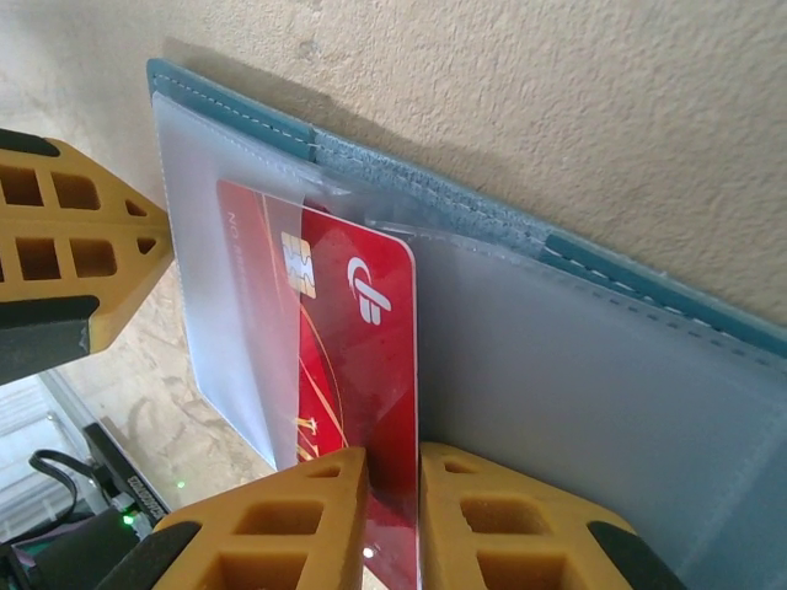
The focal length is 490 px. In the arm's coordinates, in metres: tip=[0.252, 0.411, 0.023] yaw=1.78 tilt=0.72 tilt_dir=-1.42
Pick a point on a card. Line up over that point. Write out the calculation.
Card: pixel (326, 283)
Where the gripper would land: (394, 466)
Offset right in the picture ≈ -0.014 m
Offset up in the picture ≈ 0.036 m
Picture right, in the arm's axes = (cos(yaw), sin(yaw)) = (cos(1.78), sin(1.78)) = (-0.208, 0.978)
Picture up, in the arm's axes = (-sin(yaw), cos(yaw)) = (-0.978, -0.208)
Move = offset right · picture right + offset up · picture up = -0.014 · (-0.208, 0.978) + 0.036 · (-0.978, -0.208) = (-0.032, -0.021) m
Target = tip + move = (0.252, 0.411) + (-0.032, -0.021) = (0.220, 0.390) m
Length of the move = √((-0.032)² + (-0.021)²) = 0.038 m
Lined up before moving (within 0.02 m)? 0.038 ≥ 0.02, so no
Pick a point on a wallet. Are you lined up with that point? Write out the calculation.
Wallet: pixel (574, 368)
Where the gripper would land: (394, 466)
Offset right in the picture ≈ 0.028 m
Offset up in the picture ≈ 0.032 m
Picture right, in the arm's axes = (cos(yaw), sin(yaw)) = (cos(1.78), sin(1.78)) = (-0.208, 0.978)
Picture up, in the arm's axes = (-sin(yaw), cos(yaw)) = (-0.978, -0.208)
Move = offset right · picture right + offset up · picture up = 0.028 · (-0.208, 0.978) + 0.032 · (-0.978, -0.208) = (-0.037, 0.021) m
Target = tip + move = (0.252, 0.411) + (-0.037, 0.021) = (0.215, 0.432) m
Length of the move = √((-0.037)² + 0.021²) = 0.043 m
Lined up (within 0.02 m)? 0.043 ≥ 0.02, so no
